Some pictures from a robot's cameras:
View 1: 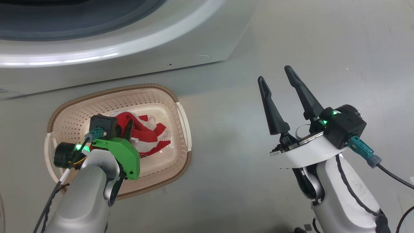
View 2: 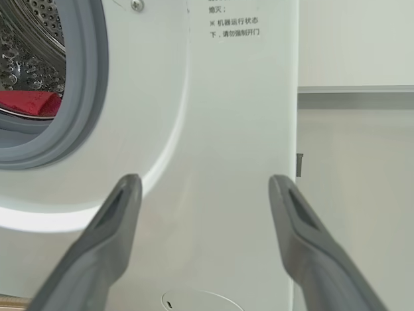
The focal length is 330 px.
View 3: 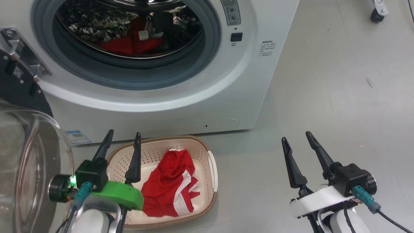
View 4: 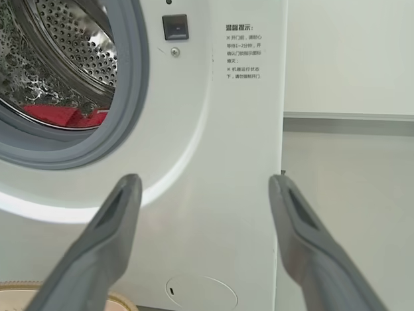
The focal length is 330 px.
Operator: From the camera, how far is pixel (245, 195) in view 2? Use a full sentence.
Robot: The estimated depth of pixel (245, 195) in view 2 from the camera is 25.9 cm.
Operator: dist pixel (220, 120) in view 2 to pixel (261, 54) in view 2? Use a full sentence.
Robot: Measured in 3D, the distance from pixel (220, 120) in view 2 to pixel (261, 54) in view 2 is 5.1 cm.
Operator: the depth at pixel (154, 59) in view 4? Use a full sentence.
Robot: Along the camera's viewing axis, pixel (154, 59) in view 4 is 29.6 cm out.
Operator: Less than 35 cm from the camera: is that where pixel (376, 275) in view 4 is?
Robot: No
